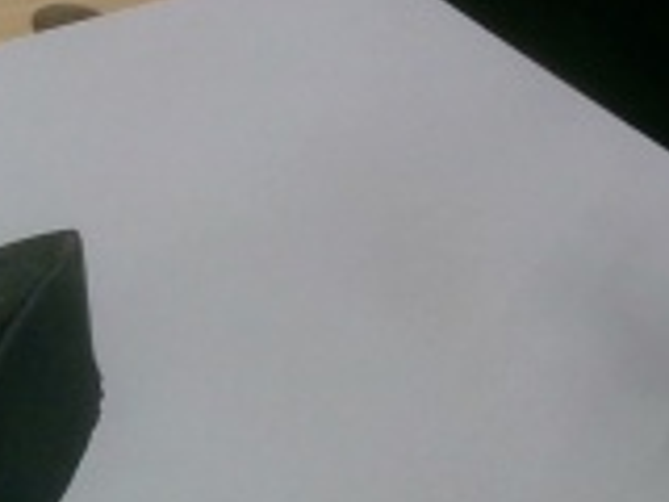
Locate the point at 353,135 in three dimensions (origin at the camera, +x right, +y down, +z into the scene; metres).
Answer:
(0.011, -0.065, 0.514)

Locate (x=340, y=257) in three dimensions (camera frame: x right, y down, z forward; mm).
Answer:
(3, 3, 442)

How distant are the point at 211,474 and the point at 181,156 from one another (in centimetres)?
17.9

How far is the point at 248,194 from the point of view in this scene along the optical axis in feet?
1.491

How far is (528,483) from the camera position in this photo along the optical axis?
1.253ft

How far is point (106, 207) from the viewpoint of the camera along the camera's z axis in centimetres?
41.8

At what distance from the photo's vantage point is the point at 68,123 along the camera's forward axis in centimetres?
44.8

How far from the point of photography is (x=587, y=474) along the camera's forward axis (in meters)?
0.394

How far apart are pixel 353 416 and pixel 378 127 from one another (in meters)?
0.207

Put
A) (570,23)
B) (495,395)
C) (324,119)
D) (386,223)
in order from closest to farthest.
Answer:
(495,395) → (386,223) → (324,119) → (570,23)

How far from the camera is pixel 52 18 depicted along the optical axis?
539 millimetres

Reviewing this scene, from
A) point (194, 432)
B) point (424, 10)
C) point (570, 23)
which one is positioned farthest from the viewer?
point (570, 23)

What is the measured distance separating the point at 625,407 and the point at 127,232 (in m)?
0.246

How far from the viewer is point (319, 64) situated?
21.82 inches

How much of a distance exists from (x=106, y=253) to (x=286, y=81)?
18.1 cm

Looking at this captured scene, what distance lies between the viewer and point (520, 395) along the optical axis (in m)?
0.414

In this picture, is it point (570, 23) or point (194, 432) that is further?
point (570, 23)

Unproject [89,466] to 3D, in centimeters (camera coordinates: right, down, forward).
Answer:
(-8.7, 7.6, 32.6)

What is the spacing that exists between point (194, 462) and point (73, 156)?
0.170 m

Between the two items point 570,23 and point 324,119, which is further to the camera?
point 570,23

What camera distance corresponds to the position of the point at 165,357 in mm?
369

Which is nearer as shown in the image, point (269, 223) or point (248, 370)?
point (248, 370)

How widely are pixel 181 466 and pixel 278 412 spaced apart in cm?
4.7
